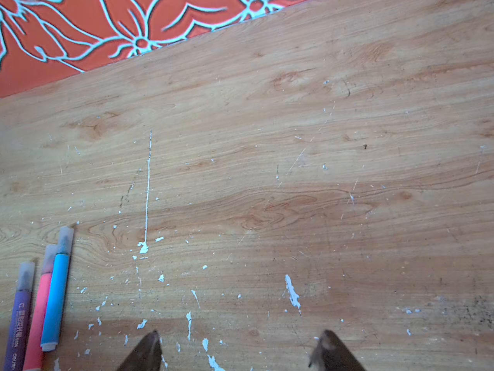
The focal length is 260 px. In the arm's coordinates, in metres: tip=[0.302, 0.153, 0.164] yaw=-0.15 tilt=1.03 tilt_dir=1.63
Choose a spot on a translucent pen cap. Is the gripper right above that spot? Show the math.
Translucent pen cap: at (52, 248)
Spot straight below the gripper: (295, 351)
Gap right in the picture ≈ -0.291 m
Gap up in the picture ≈ 0.111 m
Picture right, in the arm's axes = (cos(yaw), sin(yaw)) = (cos(-0.15), sin(-0.15)) = (0.989, -0.149)
Picture up, in the arm's axes = (-sin(yaw), cos(yaw)) = (0.149, 0.989)
Move = gap right * picture right + gap up * picture up = -0.291 * (0.989, -0.149) + 0.111 * (0.149, 0.989) = (-0.271, 0.153) m
Target = tip + move = (0.302, 0.153) + (-0.271, 0.153) = (0.031, 0.306) m
Length of the move = sqrt((-0.271)^2 + 0.153^2) = 0.311 m
Lined up (within 0.02 m)? 0.311 >= 0.02, so no
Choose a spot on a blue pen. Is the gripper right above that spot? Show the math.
Blue pen: at (52, 323)
Spot straight below the gripper: (295, 351)
Gap right in the picture ≈ -0.257 m
Gap up in the picture ≈ 0.028 m
Picture right, in the arm's axes = (cos(yaw), sin(yaw)) = (cos(-0.15), sin(-0.15)) = (0.989, -0.149)
Picture up, in the arm's axes = (-sin(yaw), cos(yaw)) = (0.149, 0.989)
Move = gap right * picture right + gap up * picture up = -0.257 * (0.989, -0.149) + 0.028 * (0.149, 0.989) = (-0.250, 0.066) m
Target = tip + move = (0.302, 0.153) + (-0.250, 0.066) = (0.052, 0.219) m
Length of the move = sqrt((-0.250)^2 + 0.066^2) = 0.259 m
Lined up (within 0.02 m)? 0.259 >= 0.02, so no
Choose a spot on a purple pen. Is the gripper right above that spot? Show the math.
Purple pen: at (21, 310)
Spot straight below the gripper: (295, 351)
Gap right in the picture ≈ -0.305 m
Gap up in the picture ≈ 0.042 m
Picture right, in the arm's axes = (cos(yaw), sin(yaw)) = (cos(-0.15), sin(-0.15)) = (0.989, -0.149)
Picture up, in the arm's axes = (-sin(yaw), cos(yaw)) = (0.149, 0.989)
Move = gap right * picture right + gap up * picture up = -0.305 * (0.989, -0.149) + 0.042 * (0.149, 0.989) = (-0.295, 0.087) m
Target = tip + move = (0.302, 0.153) + (-0.295, 0.087) = (0.007, 0.240) m
Length of the move = sqrt((-0.295)^2 + 0.087^2) = 0.308 m
Lined up (within 0.02 m)? 0.308 >= 0.02, so no
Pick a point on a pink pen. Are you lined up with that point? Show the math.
Pink pen: at (34, 354)
Spot straight below the gripper: (295, 351)
Gap right in the picture ≈ -0.269 m
Gap up in the picture ≈ 0.001 m
Picture right, in the arm's axes = (cos(yaw), sin(yaw)) = (cos(-0.15), sin(-0.15)) = (0.989, -0.149)
Picture up, in the arm's axes = (-sin(yaw), cos(yaw)) = (0.149, 0.989)
Move = gap right * picture right + gap up * picture up = -0.269 * (0.989, -0.149) + 0.001 * (0.149, 0.989) = (-0.266, 0.041) m
Target = tip + move = (0.302, 0.153) + (-0.266, 0.041) = (0.036, 0.194) m
Length of the move = sqrt((-0.266)^2 + 0.041^2) = 0.269 m
Lined up (within 0.02 m)? 0.269 >= 0.02, so no
